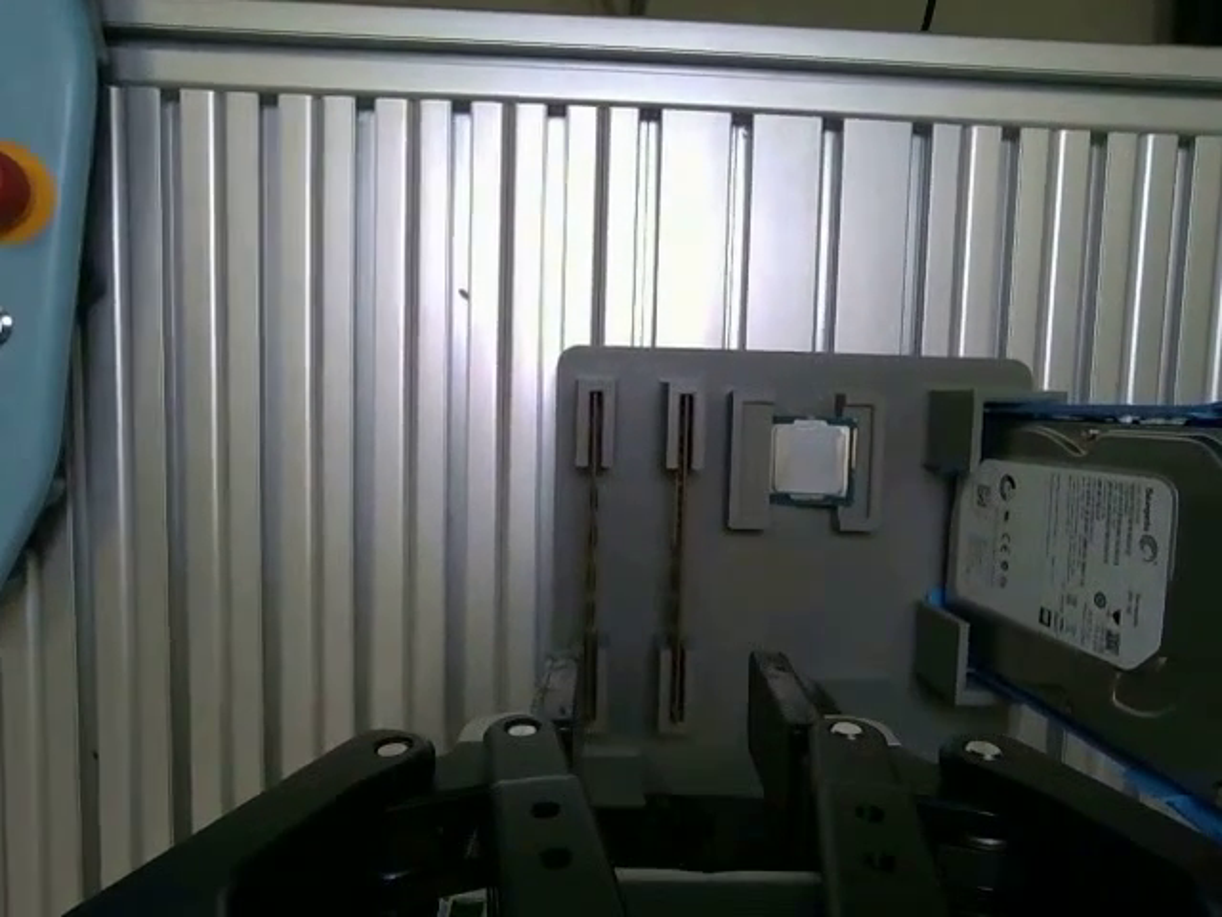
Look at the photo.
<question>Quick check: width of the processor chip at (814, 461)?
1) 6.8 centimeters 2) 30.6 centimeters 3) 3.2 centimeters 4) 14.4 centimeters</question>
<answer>3</answer>
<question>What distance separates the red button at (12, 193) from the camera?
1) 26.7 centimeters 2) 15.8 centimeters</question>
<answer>1</answer>
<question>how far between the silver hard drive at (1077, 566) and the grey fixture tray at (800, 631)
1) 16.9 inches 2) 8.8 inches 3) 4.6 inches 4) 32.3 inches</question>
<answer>3</answer>
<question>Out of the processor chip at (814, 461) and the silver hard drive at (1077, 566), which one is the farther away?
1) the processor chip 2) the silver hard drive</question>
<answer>1</answer>
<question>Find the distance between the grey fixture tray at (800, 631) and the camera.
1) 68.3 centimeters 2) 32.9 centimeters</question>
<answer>2</answer>
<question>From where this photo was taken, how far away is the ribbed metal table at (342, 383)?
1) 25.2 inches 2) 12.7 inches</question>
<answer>2</answer>
